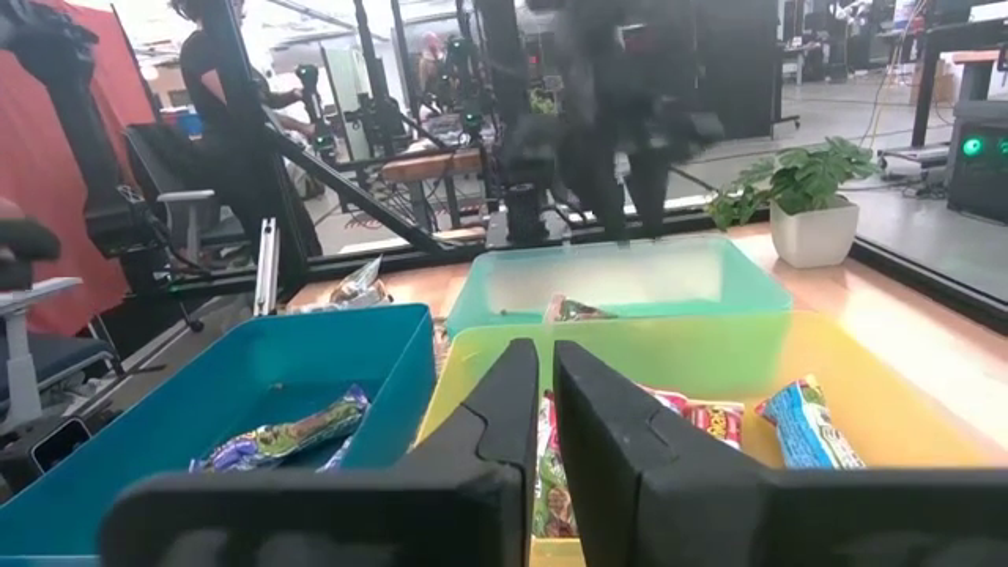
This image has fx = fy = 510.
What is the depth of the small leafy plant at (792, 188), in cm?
52.6
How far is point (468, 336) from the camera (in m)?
0.36
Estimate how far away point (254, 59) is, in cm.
69.6
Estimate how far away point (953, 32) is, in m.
2.76
